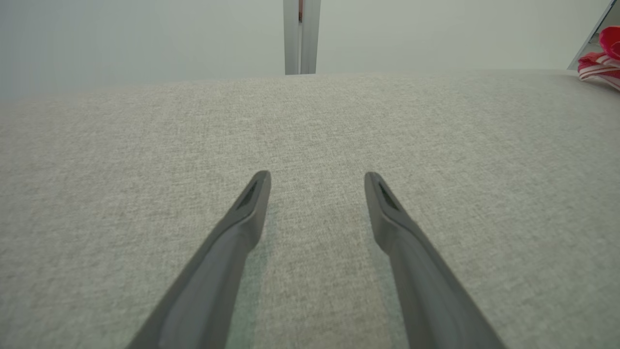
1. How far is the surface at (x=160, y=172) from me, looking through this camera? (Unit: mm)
129mm.
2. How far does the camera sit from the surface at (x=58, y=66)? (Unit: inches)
17.4in.
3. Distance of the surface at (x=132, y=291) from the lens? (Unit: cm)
8.4cm.
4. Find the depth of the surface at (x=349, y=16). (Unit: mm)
528mm.
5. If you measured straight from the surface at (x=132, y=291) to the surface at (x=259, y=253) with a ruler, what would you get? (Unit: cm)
4.8cm.
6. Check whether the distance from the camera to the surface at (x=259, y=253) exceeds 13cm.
No.
